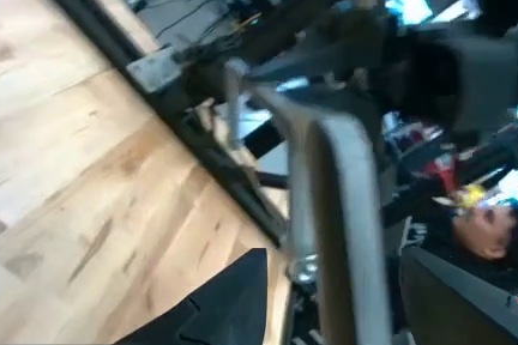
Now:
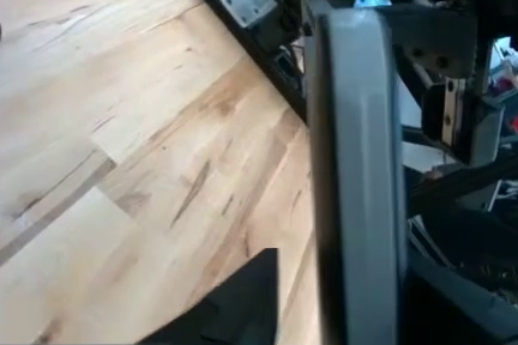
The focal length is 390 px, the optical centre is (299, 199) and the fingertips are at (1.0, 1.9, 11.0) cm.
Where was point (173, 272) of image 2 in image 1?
[66, 333]
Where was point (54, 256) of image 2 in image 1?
out of view
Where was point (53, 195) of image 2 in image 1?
out of view
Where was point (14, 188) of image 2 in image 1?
out of view
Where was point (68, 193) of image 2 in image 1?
out of view
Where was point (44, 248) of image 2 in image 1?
out of view
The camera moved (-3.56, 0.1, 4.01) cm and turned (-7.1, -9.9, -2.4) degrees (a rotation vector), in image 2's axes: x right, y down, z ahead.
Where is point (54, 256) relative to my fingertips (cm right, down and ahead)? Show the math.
Same point in image 1: out of view, so can't triangulate
Depth ≈ 27.3 cm
Right of the camera ≈ -17.3 cm
Down from the camera ≈ 4.1 cm
From the fingertips = (right, down, depth) − fingertips = (-17.3, 4.1, 27.3) − (1.0, 1.9, 11.0) = (-18.3, 2.2, 16.3) cm
Between the fingers? no
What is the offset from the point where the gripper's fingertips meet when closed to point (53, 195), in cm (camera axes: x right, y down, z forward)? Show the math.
Same point in image 1: out of view, so can't triangulate
Depth ≈ 28.8 cm
Right of the camera ≈ -18.4 cm
Down from the camera ≈ -0.3 cm
From the fingertips = (right, down, depth) − fingertips = (-18.4, -0.3, 28.8) − (1.0, 1.9, 11.0) = (-19.4, -2.2, 17.8) cm
Between the fingers? no
